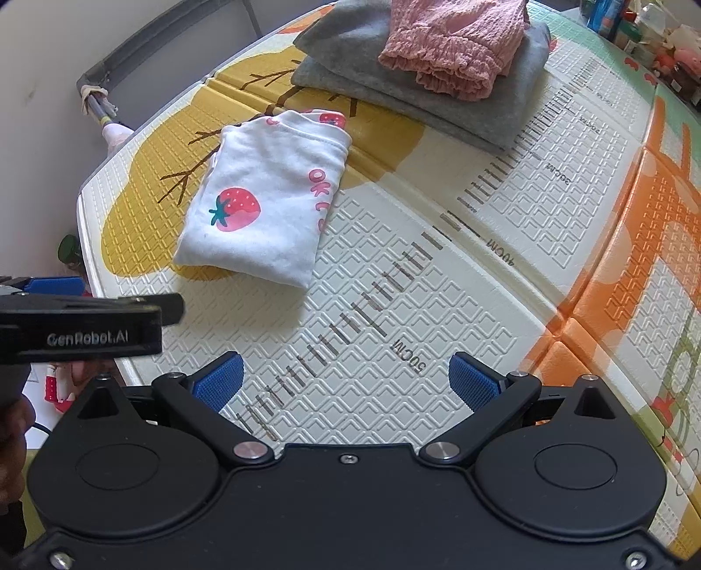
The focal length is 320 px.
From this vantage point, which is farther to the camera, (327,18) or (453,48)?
(327,18)

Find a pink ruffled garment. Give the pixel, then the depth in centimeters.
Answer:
(451, 39), 22.2 centimeters

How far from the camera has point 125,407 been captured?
0.061 m

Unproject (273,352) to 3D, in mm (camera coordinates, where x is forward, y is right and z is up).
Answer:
(232, -55, -59)

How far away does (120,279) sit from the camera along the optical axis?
0.926ft

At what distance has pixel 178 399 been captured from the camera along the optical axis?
0.071 metres

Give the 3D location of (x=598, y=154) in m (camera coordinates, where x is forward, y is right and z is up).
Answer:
(0.257, 0.270, 0.128)

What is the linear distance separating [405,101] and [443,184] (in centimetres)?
9.6

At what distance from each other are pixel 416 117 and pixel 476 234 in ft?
0.433

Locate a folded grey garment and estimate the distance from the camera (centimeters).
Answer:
[350,57], 28.6 centimeters

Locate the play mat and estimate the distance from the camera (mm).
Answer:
(438,280), 235 mm

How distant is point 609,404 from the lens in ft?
0.204

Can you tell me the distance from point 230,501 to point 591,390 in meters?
0.095

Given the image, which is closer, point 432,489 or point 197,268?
point 432,489

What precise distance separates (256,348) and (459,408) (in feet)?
0.507

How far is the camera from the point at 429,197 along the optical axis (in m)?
0.262

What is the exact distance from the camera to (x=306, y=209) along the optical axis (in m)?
0.236

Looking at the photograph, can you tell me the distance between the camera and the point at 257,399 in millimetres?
222

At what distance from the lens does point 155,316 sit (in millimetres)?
138

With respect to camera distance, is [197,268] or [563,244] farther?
[197,268]
